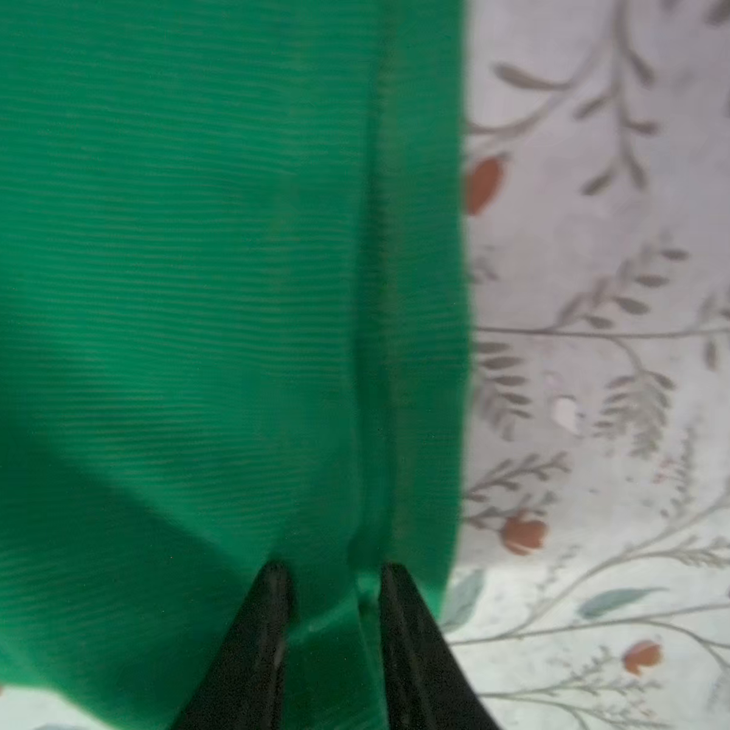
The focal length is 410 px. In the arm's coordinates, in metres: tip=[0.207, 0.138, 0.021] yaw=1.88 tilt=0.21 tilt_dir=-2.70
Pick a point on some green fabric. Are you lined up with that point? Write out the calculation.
Green fabric: at (114, 323)
Spot straight below the gripper: (331, 571)
Error right in the picture: about -0.042 m
Error up in the picture: about 0.059 m
Picture right, in the arm's axes = (cos(yaw), sin(yaw)) = (cos(1.88), sin(1.88)) = (-0.304, 0.953)
Picture up, in the arm's axes = (-sin(yaw), cos(yaw)) = (-0.953, -0.304)
Move = error right * picture right + error up * picture up = -0.042 * (-0.304, 0.953) + 0.059 * (-0.953, -0.304) = (-0.043, -0.058) m
Goal = tip + move = (0.207, 0.138) + (-0.043, -0.058) = (0.164, 0.080) m
Length of the move = sqrt((-0.043)^2 + (-0.058)^2) = 0.072 m
Lined up (within 0.02 m)? 0.072 >= 0.02, so no
